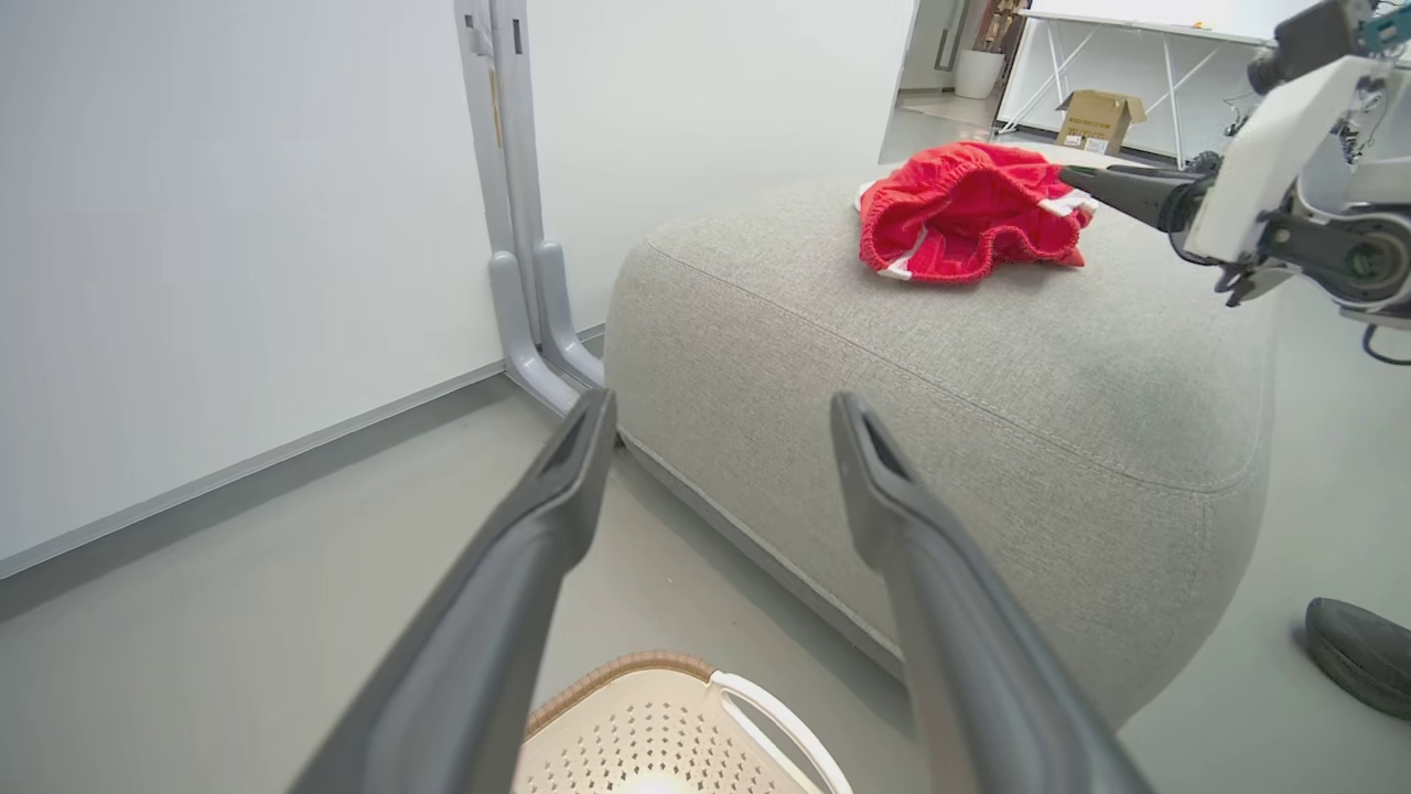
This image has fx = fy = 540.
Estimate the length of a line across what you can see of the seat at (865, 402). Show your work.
True size ≈ 52.5 cm
Edges: (607, 333), (1263, 510)
Size in pixels = √((1263 − 607)² + (510 − 333)²) = 679 px
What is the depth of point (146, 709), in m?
0.431
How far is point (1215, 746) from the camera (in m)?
0.485
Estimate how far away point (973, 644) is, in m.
0.061
